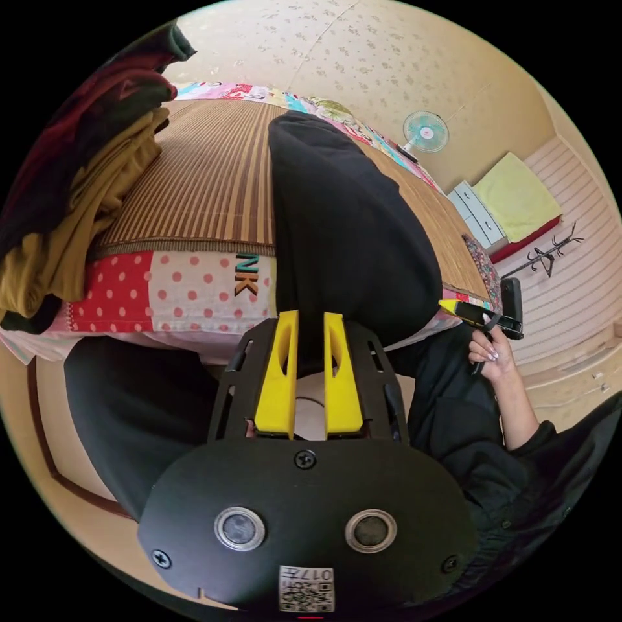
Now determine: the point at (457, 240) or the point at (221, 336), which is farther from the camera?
The point at (457, 240) is farther.
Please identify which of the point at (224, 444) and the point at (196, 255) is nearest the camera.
The point at (224, 444) is nearer.
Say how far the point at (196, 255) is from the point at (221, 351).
13.4 cm
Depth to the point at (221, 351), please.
About 23.4 cm from the camera.
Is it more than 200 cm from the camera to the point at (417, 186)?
No
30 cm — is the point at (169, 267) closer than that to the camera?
Yes
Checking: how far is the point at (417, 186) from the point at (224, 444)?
Close to 115.4 cm.
